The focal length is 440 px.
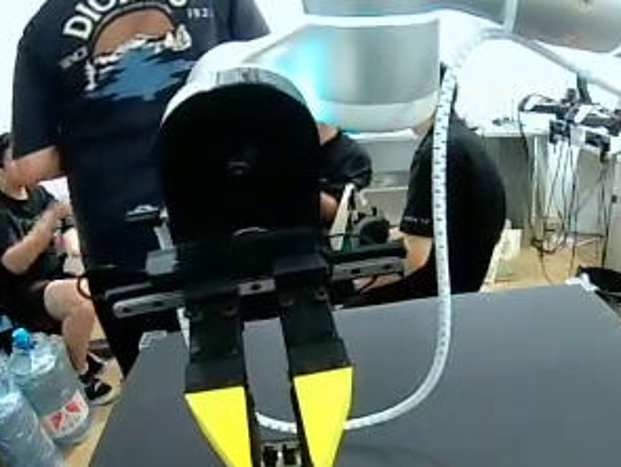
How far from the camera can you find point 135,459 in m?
0.40

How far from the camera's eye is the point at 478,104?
2.60 metres

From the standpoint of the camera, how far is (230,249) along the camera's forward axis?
0.20m

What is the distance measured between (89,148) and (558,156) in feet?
7.87

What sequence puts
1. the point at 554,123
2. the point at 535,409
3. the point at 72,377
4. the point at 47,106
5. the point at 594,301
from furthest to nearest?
the point at 554,123 → the point at 72,377 → the point at 47,106 → the point at 594,301 → the point at 535,409

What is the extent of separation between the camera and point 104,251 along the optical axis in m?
0.72

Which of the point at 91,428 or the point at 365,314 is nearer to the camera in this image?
the point at 365,314

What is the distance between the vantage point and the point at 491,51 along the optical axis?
2.51 metres

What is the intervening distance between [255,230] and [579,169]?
8.330ft

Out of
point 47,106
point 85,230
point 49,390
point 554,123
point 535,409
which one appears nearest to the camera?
point 535,409

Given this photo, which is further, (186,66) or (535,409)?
(186,66)

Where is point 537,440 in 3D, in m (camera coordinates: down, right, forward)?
(0.186, 0.215, 0.342)

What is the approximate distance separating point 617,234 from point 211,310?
2.10m

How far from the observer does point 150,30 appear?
62.7 cm

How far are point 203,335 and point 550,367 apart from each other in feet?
1.36

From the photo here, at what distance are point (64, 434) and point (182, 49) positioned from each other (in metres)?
1.48

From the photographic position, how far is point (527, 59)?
8.189ft

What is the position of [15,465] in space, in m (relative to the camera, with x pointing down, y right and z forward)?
(0.722, -1.070, 1.146)

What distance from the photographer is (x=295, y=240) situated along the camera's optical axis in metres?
0.21

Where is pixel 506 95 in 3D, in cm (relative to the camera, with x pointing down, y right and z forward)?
(-95.0, 120.4, 257.0)

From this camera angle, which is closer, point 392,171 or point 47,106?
point 47,106

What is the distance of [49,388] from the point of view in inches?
53.81

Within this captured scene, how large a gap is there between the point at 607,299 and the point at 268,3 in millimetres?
2480
